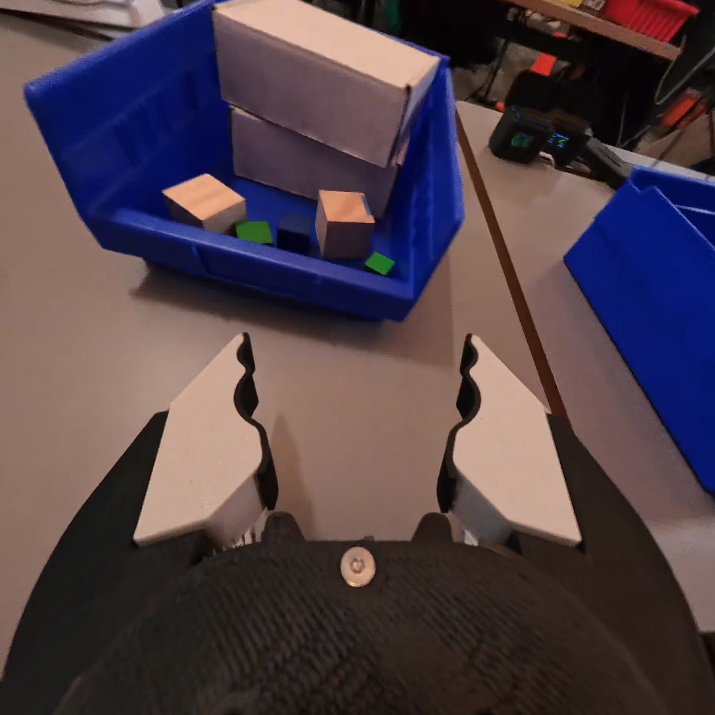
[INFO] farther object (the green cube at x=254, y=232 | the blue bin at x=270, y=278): the green cube
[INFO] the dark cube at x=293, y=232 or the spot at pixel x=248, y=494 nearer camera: the spot at pixel x=248, y=494
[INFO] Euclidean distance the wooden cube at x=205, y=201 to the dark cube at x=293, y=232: 6.3 cm
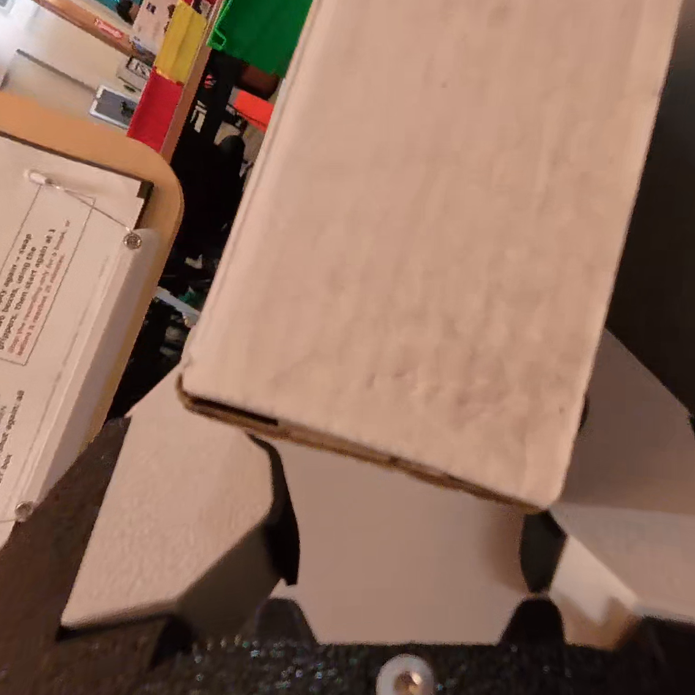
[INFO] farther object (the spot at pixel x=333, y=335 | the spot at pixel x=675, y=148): the spot at pixel x=675, y=148
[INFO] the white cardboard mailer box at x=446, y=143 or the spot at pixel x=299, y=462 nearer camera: the white cardboard mailer box at x=446, y=143
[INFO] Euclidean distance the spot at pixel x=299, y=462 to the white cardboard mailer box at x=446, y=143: 23.6 cm
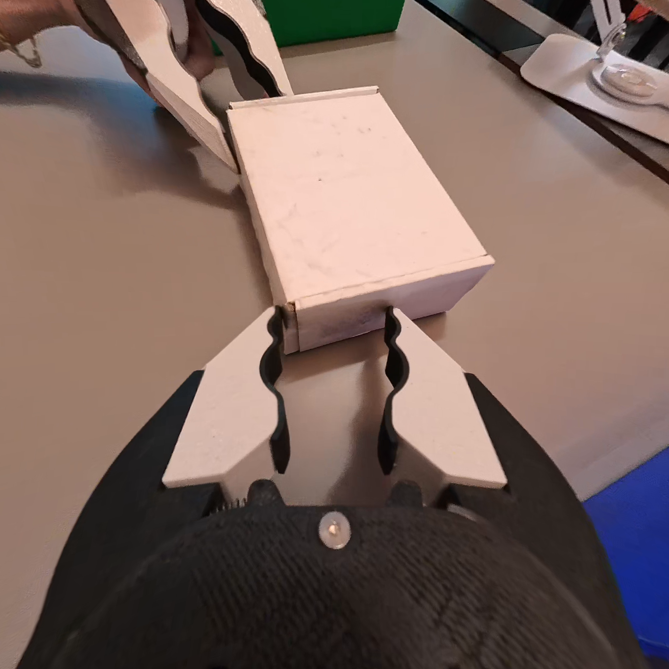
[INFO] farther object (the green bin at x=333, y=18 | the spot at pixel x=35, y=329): the green bin at x=333, y=18
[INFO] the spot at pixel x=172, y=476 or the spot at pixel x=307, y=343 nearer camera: the spot at pixel x=172, y=476
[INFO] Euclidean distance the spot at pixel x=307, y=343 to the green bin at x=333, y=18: 38.9 cm
